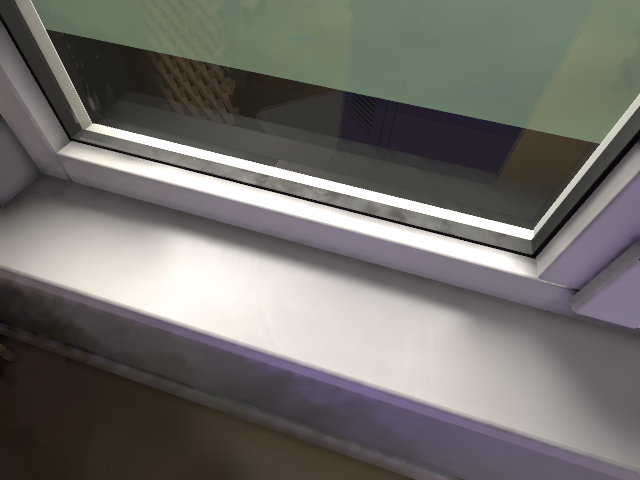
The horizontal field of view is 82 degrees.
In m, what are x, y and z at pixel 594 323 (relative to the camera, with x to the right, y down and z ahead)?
(0.308, 0.094, 0.411)

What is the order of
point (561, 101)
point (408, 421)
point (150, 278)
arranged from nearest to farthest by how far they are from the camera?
point (150, 278), point (408, 421), point (561, 101)

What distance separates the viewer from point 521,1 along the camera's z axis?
155.7 centimetres

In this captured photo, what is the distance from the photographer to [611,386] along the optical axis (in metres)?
0.370

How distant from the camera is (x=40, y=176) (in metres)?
0.512

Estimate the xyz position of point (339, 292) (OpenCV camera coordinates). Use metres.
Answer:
(0.022, 0.060, 0.421)

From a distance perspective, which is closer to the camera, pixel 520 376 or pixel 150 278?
pixel 520 376

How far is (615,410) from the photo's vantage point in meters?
0.355

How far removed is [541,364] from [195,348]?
1.683ft

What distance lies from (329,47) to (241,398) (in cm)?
178.5

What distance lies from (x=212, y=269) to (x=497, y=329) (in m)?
0.329

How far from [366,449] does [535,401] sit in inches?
21.19

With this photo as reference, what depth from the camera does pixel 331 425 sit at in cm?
75.5

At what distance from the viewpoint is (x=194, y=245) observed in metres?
0.452

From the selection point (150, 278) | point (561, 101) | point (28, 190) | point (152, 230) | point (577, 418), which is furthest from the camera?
point (561, 101)

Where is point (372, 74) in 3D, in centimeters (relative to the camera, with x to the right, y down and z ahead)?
(28.3, -89.2, 197.5)

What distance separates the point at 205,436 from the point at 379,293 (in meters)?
0.703

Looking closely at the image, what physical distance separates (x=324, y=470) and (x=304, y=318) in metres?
0.637

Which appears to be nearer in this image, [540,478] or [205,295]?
[205,295]

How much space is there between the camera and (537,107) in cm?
185.6

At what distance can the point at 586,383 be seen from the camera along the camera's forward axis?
37.0cm

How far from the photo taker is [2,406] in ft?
2.943
